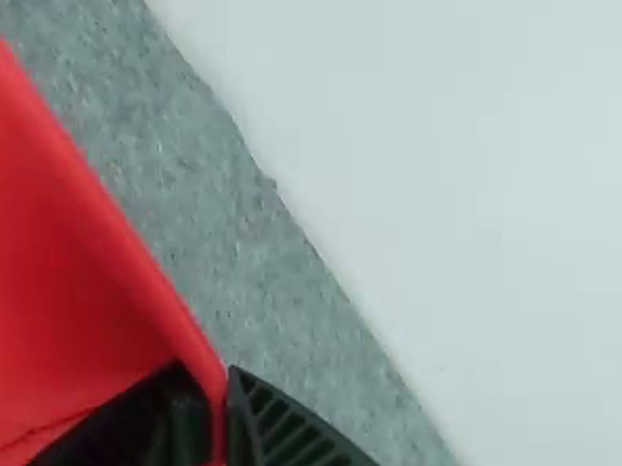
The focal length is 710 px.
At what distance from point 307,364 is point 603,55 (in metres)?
0.211

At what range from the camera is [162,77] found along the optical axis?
1.102 ft

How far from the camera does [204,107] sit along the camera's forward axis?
0.357 meters

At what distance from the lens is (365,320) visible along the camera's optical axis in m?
0.449

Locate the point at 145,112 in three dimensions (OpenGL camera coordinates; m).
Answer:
(-0.076, 0.056, -0.324)

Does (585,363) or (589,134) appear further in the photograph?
(585,363)

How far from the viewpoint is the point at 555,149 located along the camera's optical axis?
0.353 metres

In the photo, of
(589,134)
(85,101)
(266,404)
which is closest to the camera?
(266,404)

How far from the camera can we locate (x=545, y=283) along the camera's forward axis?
0.406 meters

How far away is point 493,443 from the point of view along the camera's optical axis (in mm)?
506

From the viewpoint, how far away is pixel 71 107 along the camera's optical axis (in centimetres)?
29.2

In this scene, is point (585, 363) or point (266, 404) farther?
point (585, 363)

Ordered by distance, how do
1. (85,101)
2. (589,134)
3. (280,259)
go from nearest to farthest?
(85,101) < (589,134) < (280,259)

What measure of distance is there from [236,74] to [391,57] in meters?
0.079

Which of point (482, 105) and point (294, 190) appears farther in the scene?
point (294, 190)

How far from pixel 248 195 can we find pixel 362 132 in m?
0.069

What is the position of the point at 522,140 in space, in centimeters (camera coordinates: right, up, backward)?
(10.3, 4.5, -35.6)

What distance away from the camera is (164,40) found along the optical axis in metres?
0.341

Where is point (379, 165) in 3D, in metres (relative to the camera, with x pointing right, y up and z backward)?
(0.037, 0.037, -0.390)

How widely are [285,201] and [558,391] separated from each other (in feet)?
0.707

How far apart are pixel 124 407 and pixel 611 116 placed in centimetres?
28.8

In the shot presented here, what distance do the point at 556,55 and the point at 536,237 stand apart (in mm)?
103

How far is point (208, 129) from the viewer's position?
1.172 feet
